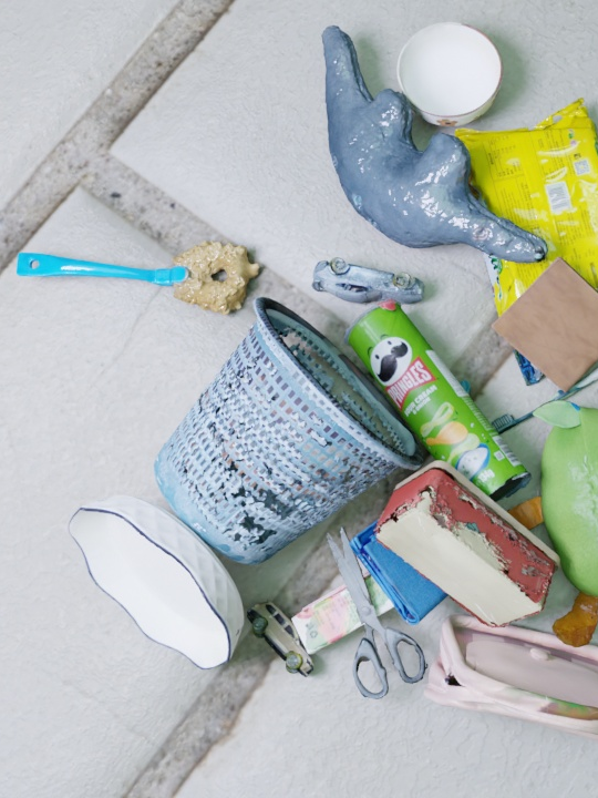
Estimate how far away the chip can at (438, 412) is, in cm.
103.7
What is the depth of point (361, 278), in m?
1.066
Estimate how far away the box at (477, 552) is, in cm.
96.9
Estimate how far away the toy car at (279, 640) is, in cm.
103.9
